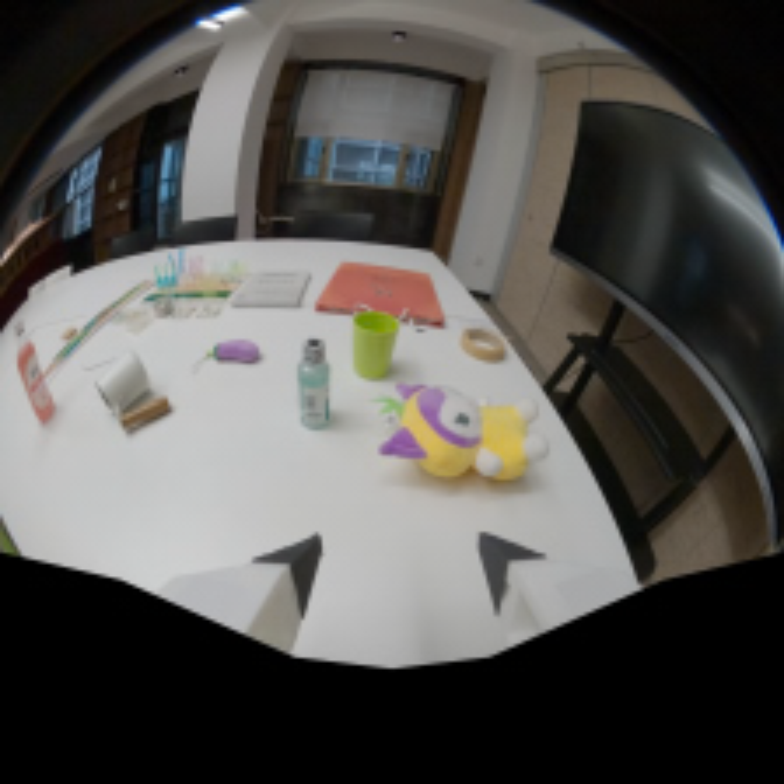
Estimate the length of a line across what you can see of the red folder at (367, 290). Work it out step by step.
Real size ≈ 29.2 cm
Opposite edges: (326, 285), (437, 300)
Apparent size = sqrt((437 - 326)^2 + (300 - 285)^2) = 112 px
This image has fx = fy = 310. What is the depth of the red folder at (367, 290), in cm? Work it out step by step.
Distance from the camera = focal length * real size / apparent size = 310 * 29.2 / 112 = 80.8 cm
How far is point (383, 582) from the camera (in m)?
0.255
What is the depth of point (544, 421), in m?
0.483
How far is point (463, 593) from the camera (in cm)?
25.3
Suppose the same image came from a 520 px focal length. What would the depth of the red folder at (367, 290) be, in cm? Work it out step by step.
Distance from the camera = focal length * real size / apparent size = 520 * 29.2 / 112 = 135.6 cm
